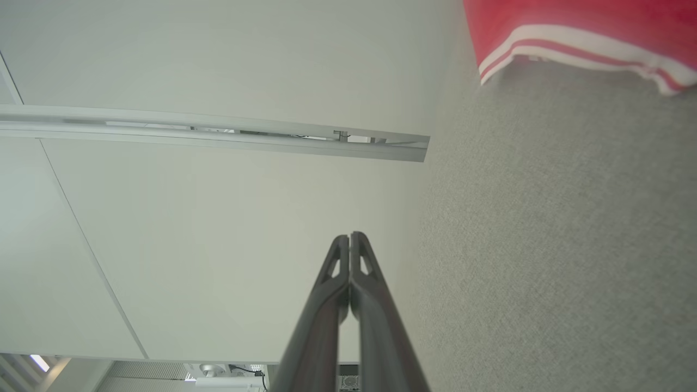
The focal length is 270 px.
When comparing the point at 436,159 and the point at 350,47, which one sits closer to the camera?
the point at 436,159

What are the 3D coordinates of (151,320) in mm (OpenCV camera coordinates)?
(-742, 387, 995)

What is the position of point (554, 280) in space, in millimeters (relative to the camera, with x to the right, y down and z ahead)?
(124, 37, 159)

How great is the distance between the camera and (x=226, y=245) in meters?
0.83

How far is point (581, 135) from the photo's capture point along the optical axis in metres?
0.15

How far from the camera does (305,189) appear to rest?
2.449 ft

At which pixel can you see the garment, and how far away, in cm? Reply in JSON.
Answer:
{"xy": [577, 27], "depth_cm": 13.0}

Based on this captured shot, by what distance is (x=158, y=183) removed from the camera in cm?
73.0

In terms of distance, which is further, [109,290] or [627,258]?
[109,290]

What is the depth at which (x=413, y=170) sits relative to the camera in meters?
0.71

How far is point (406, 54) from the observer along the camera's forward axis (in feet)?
1.92

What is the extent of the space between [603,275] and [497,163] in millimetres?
122

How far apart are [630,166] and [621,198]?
0.053 feet

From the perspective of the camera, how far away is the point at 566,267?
0.15 m

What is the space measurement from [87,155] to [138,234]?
0.25 m

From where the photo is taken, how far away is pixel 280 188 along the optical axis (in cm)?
74.4

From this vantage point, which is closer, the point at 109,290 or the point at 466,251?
the point at 466,251
